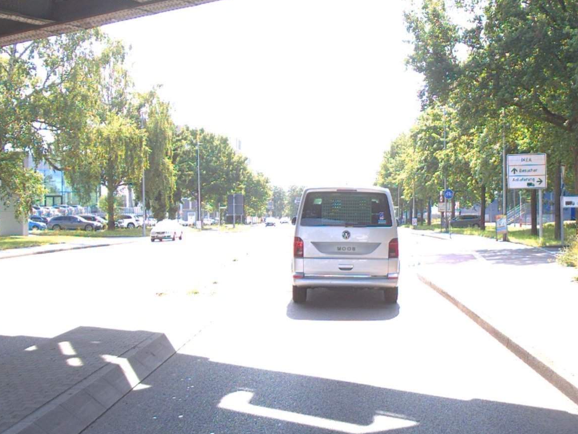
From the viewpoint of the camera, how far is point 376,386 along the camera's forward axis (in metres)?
7.28

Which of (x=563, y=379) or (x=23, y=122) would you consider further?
(x=23, y=122)

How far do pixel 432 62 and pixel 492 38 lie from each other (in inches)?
111

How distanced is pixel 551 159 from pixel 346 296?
3011 centimetres

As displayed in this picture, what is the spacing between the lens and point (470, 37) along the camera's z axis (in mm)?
34072

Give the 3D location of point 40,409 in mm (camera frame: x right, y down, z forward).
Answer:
(-1735, 1285, 5844)

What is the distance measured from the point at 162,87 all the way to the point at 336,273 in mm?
63156

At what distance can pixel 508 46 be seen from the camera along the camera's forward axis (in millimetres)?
31277

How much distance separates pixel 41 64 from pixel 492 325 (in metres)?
44.7

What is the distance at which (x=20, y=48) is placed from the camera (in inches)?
699

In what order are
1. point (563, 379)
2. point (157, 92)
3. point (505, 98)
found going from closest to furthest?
point (563, 379), point (505, 98), point (157, 92)

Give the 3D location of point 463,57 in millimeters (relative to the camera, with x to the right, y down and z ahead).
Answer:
(8345, -7251, 37952)

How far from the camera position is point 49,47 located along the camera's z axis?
17.7m

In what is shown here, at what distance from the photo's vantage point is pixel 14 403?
606cm

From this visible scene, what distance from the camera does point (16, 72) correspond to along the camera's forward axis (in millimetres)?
51787

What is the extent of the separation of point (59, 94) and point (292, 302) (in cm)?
4011

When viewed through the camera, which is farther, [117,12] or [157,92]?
[157,92]

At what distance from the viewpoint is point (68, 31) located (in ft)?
53.6

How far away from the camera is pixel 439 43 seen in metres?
34.4

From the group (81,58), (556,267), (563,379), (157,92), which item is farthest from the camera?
(157,92)

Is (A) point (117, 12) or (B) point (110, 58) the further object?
(B) point (110, 58)

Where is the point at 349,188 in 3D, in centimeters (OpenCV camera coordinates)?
(97, -44, 1289)

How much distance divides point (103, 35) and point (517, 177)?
21.9 m
